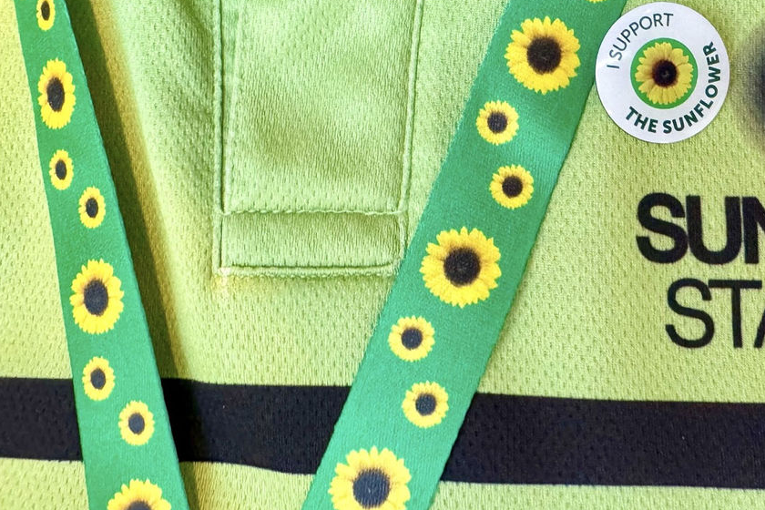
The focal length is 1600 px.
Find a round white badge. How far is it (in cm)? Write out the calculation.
Location: (661, 72)
Edge pixels: (661, 2), (663, 143)
Size in the image = √((663 − 661)² + (143 − 2)²) = 141 px
True size ≈ 2.5 cm
Depth = focal length × true size ÷ size in the image = 1600 × 2.5 ÷ 141 = 28.4 cm
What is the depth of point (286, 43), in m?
0.285
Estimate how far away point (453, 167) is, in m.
0.283
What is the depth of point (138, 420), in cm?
28.4
